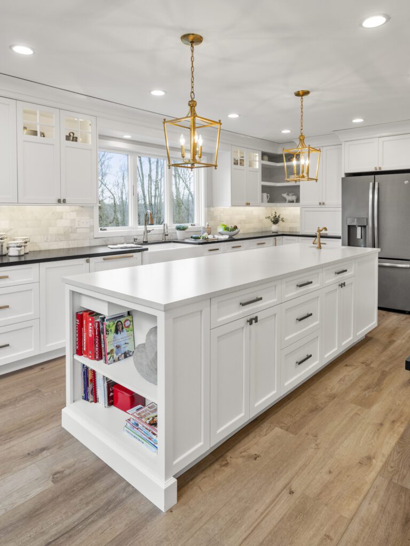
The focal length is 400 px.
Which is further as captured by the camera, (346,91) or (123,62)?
(346,91)

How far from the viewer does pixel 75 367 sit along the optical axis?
91.7 inches

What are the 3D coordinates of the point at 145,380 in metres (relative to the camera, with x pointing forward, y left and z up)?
(1.94, 0.29, -0.53)

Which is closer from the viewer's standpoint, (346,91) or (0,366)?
(0,366)

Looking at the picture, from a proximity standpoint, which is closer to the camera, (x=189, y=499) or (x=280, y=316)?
(x=189, y=499)

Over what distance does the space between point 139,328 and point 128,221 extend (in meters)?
3.24

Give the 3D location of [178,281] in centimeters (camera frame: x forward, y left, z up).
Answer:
(217, 14, -5)

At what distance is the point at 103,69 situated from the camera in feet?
10.4

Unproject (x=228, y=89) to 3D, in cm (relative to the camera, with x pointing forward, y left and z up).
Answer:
(371, -22, 172)

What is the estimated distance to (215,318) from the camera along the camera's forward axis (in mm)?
1933

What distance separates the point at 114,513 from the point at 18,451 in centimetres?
77

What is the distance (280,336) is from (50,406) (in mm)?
1602

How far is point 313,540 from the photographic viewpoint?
1.56m

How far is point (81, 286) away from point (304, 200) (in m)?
4.94

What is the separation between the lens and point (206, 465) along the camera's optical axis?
204 centimetres

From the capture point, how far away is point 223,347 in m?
2.00

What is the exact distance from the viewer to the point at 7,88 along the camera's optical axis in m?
3.39

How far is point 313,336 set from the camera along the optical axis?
9.43ft

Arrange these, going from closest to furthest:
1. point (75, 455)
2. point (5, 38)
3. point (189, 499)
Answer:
point (189, 499) → point (75, 455) → point (5, 38)

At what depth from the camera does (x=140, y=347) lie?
79.3 inches

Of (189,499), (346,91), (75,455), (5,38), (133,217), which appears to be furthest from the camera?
(133,217)

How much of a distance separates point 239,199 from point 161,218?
132cm

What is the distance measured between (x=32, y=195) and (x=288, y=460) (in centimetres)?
305
